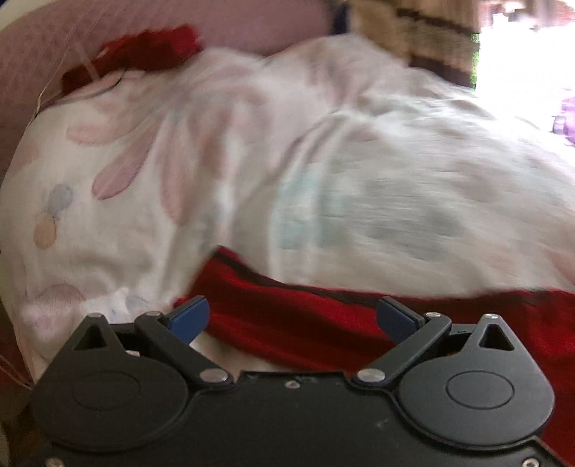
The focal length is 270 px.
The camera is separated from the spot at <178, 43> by 0.39m.
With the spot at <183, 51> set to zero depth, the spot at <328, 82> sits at 0.30m.
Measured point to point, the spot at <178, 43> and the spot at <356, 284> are 0.54m apart.
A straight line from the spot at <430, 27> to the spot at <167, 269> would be 1.88m long.
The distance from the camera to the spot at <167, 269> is 0.30m.
